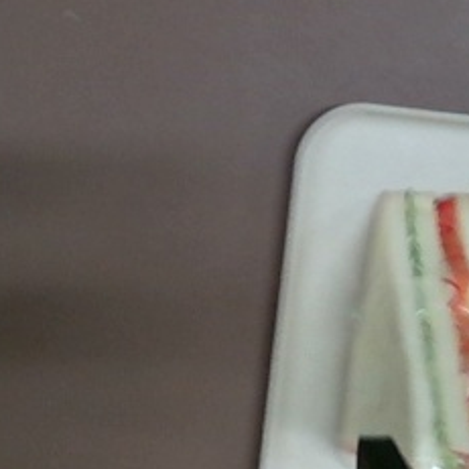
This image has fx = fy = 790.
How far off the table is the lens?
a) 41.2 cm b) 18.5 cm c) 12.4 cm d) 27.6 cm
a

